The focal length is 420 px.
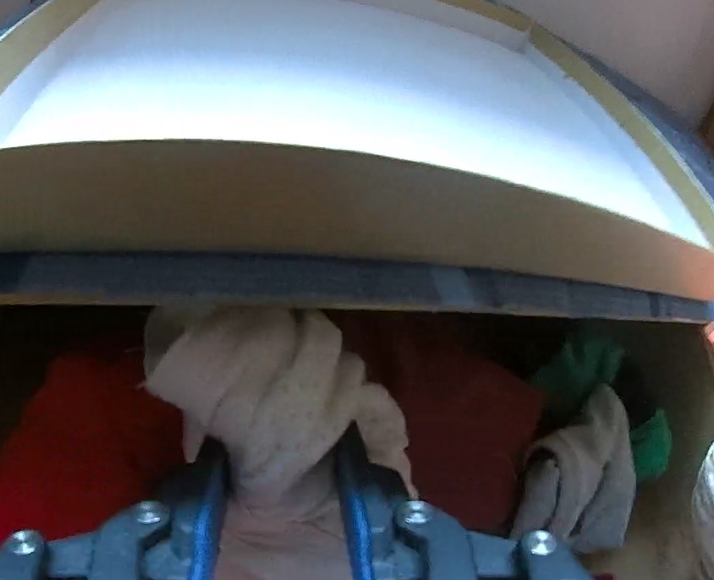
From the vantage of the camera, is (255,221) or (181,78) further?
(181,78)

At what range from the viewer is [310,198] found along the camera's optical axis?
0.069 meters

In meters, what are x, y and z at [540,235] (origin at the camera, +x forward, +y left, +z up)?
(0.086, -0.041, 0.012)

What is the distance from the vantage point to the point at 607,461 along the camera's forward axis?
13.5cm

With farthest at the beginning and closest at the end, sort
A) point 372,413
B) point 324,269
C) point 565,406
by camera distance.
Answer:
1. point 565,406
2. point 372,413
3. point 324,269

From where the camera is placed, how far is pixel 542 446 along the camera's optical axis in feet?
0.455

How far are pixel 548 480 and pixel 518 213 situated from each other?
0.105m

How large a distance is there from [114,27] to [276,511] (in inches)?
8.18

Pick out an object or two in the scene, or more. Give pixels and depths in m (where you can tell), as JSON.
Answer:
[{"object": "green scrap", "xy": [579, 364], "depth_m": 0.171}, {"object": "smooth red garment", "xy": [76, 463]}, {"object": "shallow rectangular cardboard tray", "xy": [226, 203], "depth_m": 0.066}, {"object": "darker red cloth", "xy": [452, 409], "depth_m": 0.140}, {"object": "pale pink dotted underwear", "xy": [288, 402]}]

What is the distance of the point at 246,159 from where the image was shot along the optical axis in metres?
0.059

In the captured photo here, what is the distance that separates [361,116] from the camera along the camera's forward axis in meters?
0.128

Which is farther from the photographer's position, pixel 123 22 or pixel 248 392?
pixel 123 22

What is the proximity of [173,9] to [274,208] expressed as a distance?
0.181 metres

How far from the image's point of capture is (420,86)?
159 millimetres

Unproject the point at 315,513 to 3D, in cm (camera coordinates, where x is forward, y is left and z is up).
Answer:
(9.3, 0.9, -5.5)

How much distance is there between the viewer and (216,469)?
86mm

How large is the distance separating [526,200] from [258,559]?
10.6cm

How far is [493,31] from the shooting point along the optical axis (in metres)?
0.258
